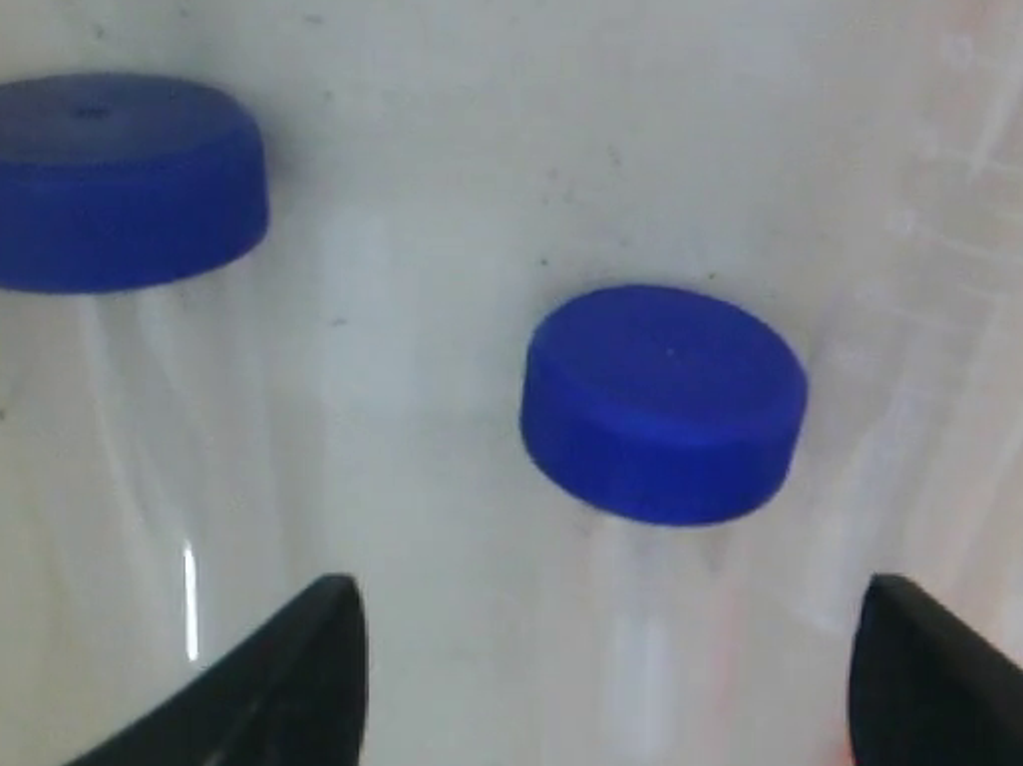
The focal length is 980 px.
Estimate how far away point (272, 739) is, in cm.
8.3
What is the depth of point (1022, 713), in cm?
8.6
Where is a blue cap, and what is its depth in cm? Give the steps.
Position in the image: (661, 393)
Endpoints: (527, 372), (795, 439)
Apparent size = √((795 - 527)² + (439 - 372)²) = 276 px
True size ≈ 3.3 cm
Distance = focal length · true size / apparent size = 980 · 3.3 / 276 = 11.7 cm
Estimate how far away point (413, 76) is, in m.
0.117
